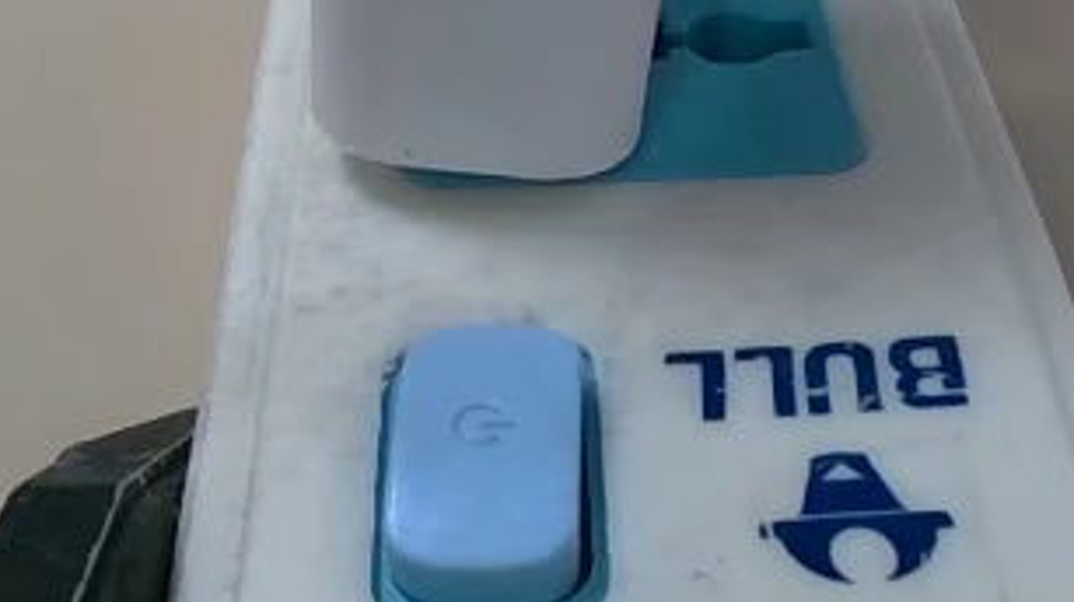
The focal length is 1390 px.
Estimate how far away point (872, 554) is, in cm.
7.3
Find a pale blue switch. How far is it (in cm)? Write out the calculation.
Position in the image: (484, 495)
Edge pixels: (383, 469), (582, 469)
Size in the image = 582 - 383 = 199 px
Actual size ≈ 1.1 cm
Distance = focal length × actual size / size in the image = 1390 × 1.1 / 199 = 7.7 cm
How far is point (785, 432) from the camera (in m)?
0.078
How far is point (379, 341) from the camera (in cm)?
8.3
